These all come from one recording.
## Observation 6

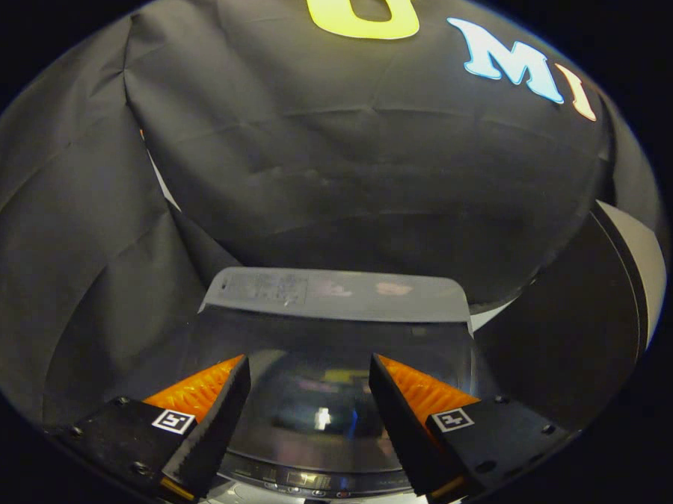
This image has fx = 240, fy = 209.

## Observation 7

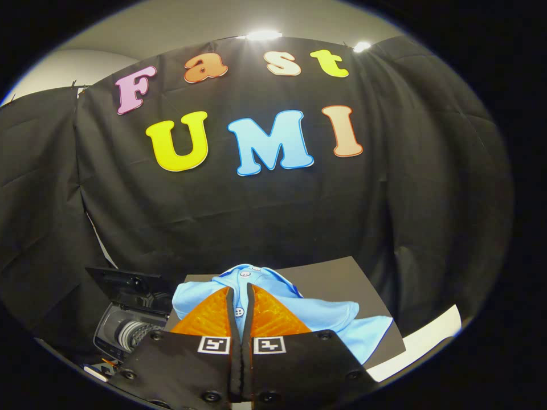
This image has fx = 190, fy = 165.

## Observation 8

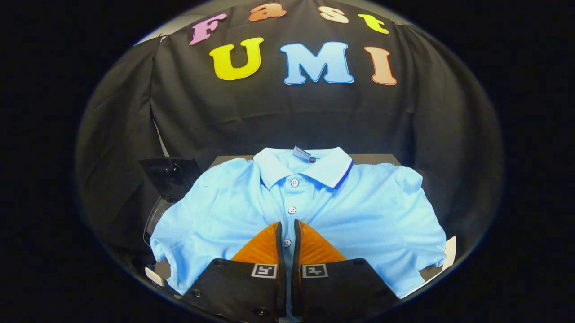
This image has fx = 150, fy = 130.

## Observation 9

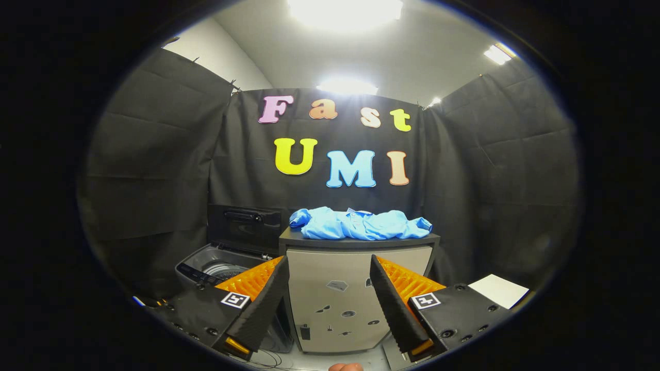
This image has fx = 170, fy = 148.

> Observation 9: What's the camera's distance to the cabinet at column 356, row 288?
35.1 cm
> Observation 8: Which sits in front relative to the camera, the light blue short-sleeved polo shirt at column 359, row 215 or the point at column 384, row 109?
the light blue short-sleeved polo shirt at column 359, row 215
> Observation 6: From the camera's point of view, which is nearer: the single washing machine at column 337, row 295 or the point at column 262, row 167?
the single washing machine at column 337, row 295
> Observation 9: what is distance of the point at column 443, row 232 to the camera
98.8 cm
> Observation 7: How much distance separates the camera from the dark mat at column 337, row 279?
34.0 cm
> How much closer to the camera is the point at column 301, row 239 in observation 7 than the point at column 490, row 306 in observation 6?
15.8 cm
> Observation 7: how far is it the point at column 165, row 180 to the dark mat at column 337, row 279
87.4 cm
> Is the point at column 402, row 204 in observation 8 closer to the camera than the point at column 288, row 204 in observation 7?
yep
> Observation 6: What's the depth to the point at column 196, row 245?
61.6 cm
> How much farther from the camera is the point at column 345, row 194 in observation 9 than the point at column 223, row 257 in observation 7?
27.4 cm
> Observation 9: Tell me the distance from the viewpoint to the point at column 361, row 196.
120.2 cm
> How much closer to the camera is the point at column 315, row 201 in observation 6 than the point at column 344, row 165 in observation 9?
52.7 cm
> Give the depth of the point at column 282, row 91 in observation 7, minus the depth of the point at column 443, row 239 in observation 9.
-24.5 cm
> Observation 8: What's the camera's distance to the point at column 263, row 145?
85.4 cm
